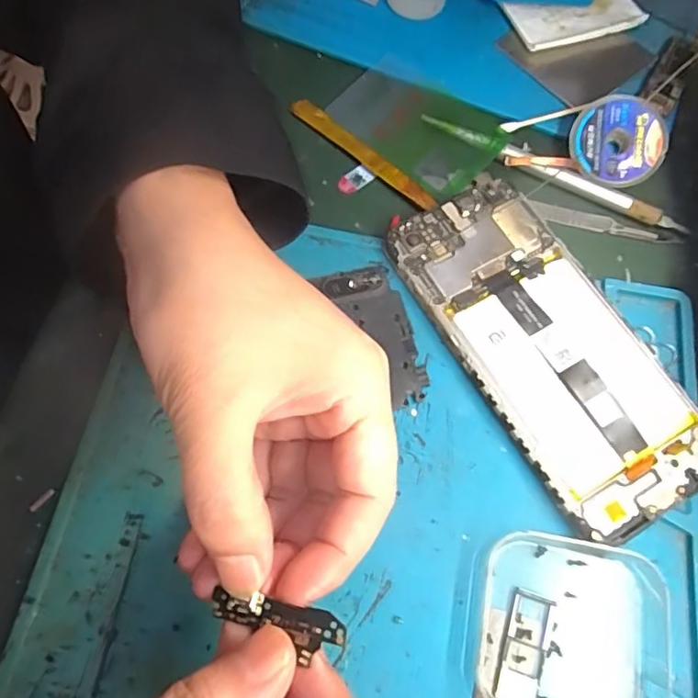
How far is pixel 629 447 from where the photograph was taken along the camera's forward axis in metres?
0.219

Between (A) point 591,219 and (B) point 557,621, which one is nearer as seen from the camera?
(B) point 557,621

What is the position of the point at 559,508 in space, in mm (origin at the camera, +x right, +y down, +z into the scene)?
(82, 62, 215)

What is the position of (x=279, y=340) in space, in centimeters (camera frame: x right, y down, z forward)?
(-2.1, -0.3, 16.7)

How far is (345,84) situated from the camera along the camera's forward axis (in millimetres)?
306

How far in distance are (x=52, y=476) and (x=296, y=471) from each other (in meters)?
0.099

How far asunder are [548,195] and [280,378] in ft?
0.624

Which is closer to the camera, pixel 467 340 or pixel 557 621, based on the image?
pixel 557 621

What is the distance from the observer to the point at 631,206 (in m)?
0.274

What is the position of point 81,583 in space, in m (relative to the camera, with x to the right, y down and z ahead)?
(-0.098, 0.086, 0.202)

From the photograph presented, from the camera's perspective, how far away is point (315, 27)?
314mm

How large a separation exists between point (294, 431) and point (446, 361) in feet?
0.266

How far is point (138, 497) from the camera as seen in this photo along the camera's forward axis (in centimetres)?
21.5

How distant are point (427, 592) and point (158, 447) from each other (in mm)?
119

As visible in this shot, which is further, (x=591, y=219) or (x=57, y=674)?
(x=591, y=219)

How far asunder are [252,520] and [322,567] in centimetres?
2.8

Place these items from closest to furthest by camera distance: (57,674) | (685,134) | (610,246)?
(57,674) < (610,246) < (685,134)

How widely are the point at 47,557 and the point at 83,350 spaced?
0.083m

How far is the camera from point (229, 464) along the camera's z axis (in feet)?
0.507

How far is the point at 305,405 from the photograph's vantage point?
0.171 metres

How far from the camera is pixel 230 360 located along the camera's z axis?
0.518 ft

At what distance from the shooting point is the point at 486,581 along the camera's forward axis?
20.9 cm

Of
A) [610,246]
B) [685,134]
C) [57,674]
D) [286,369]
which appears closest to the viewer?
[286,369]
